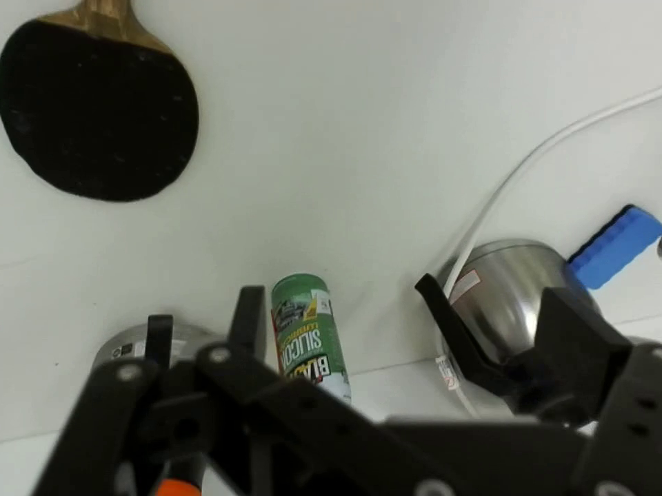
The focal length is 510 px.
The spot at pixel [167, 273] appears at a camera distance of 523mm.
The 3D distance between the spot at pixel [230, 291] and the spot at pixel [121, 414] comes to 470mm.
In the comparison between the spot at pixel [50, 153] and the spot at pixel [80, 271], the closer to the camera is the spot at pixel [50, 153].
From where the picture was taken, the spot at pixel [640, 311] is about 715mm away.
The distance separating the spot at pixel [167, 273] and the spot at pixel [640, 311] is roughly 628mm.
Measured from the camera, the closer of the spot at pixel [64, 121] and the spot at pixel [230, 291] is the spot at pixel [64, 121].
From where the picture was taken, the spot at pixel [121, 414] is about 92mm away.
